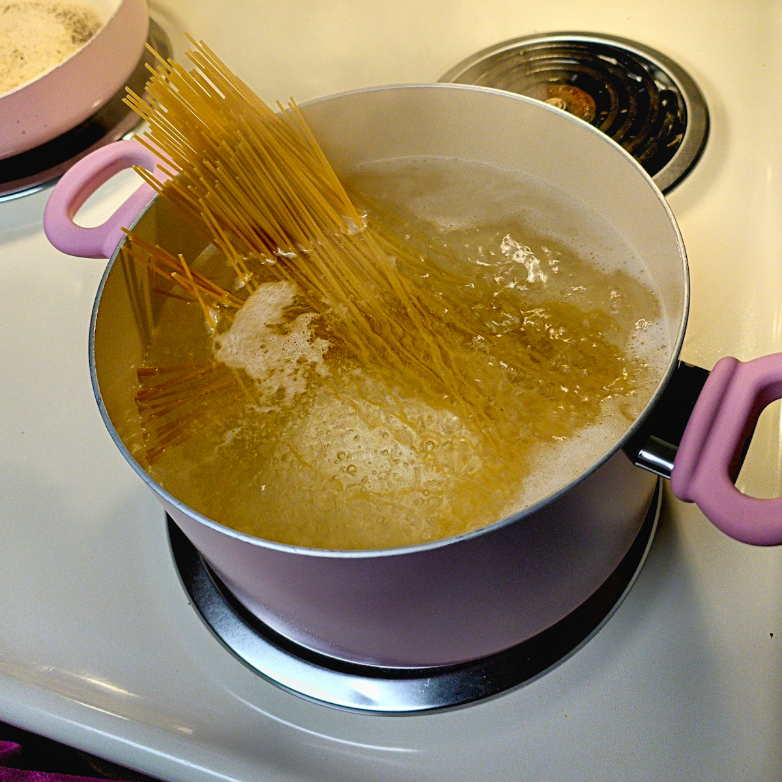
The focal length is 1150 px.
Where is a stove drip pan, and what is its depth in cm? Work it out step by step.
Position in the image: (399, 680)
Opposite edges: (231, 648), (606, 621)
Apparent size = sqrt((606 - 231)^2 + (648 - 621)^2) = 376 px
Actual size: about 16.8 cm
Depth = focal length * actual size / apparent size = 1150 * 16.8 / 376 = 51.4 cm
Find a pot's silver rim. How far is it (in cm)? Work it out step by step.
Position in the image: (455, 538)
Opposite edges: (150, 486), (680, 233)
Apparent size = sqrt((680 - 150)^2 + (486 - 233)^2) = 587 px
Actual size: about 21.3 cm
Depth = focal length * actual size / apparent size = 1150 * 21.3 / 587 = 41.7 cm
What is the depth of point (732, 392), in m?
0.428
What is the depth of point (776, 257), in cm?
59.0
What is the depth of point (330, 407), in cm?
52.9
